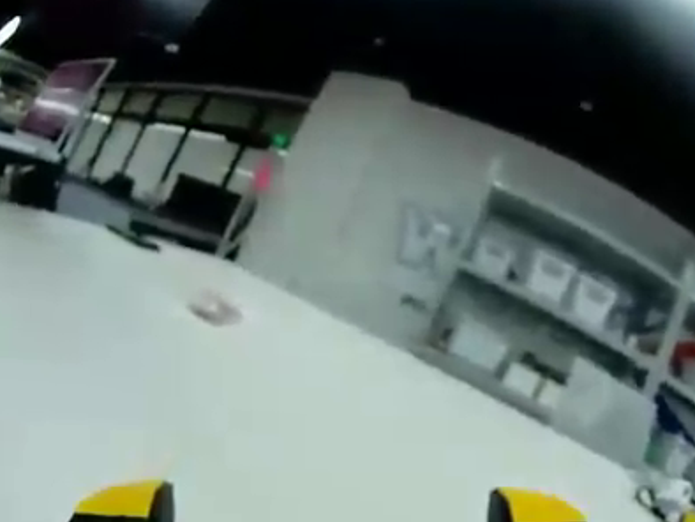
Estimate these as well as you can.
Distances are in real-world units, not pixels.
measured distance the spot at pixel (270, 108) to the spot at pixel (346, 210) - 183.4 centimeters
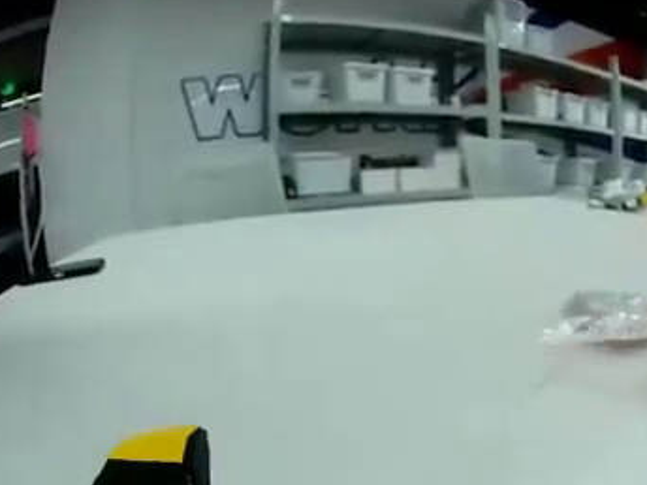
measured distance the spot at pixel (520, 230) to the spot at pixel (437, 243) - 19.5 centimeters
